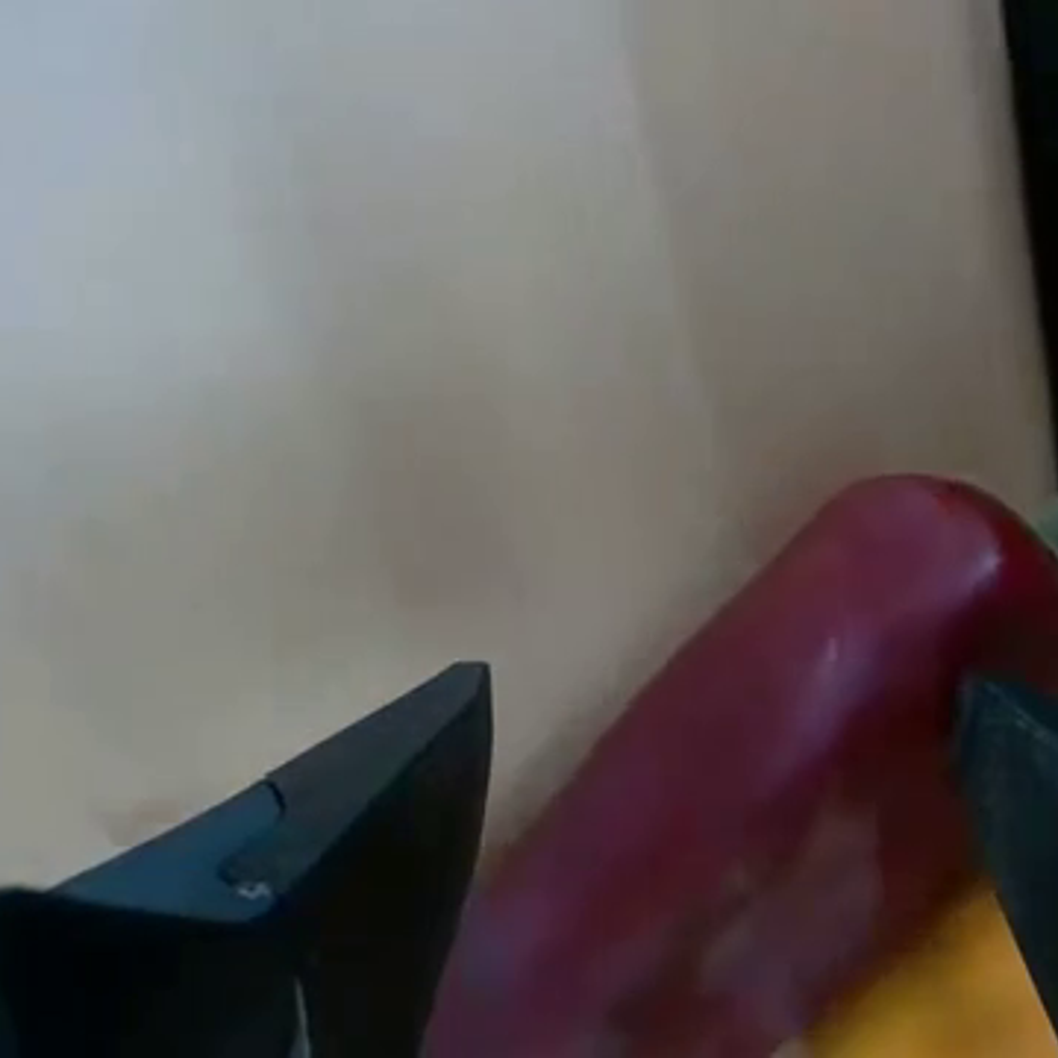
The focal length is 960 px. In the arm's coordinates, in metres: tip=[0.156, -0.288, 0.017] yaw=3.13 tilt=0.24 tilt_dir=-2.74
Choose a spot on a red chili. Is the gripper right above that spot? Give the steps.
Red chili: at (794, 733)
Where the gripper would land: (636, 620)
Gap right in the image ≈ 0.013 m
Gap up in the image ≈ -0.006 m
Image right, in the arm's axes = (cos(yaw), sin(yaw)) = (cos(3.13), sin(3.13)) = (-1.000, 0.012)
Image up, in the arm's axes = (-sin(yaw), cos(yaw)) = (-0.012, -1.000)
Move = gap right * image right + gap up * image up = 0.013 * (-1.000, 0.012) + (-0.006) * (-0.012, -1.000) = (-0.013, 0.006) m
Goal = tip + move = (0.156, -0.288) + (-0.013, 0.006) = (0.143, -0.282) m
Length of the move = sqrt((-0.013)^2 + 0.006^2) = 0.014 m
Lined up (within 0.02 m)? 0.014 < 0.02, so yes
